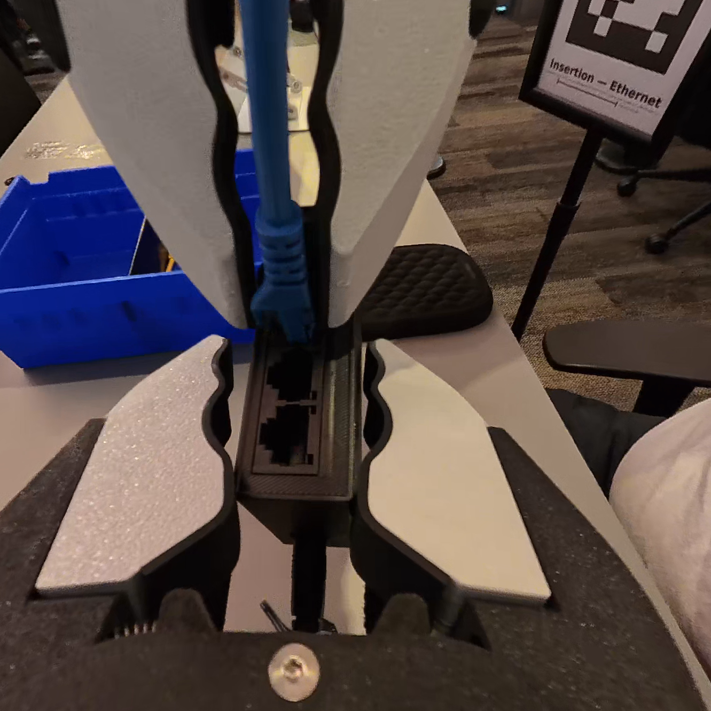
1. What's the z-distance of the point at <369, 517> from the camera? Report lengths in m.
0.072 m
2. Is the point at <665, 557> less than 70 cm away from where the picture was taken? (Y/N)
Y
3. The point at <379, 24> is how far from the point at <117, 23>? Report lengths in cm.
4.2 cm
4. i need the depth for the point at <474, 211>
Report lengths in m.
1.917 m
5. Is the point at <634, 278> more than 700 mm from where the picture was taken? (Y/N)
Y
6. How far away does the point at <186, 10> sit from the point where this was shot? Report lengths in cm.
6.7 cm
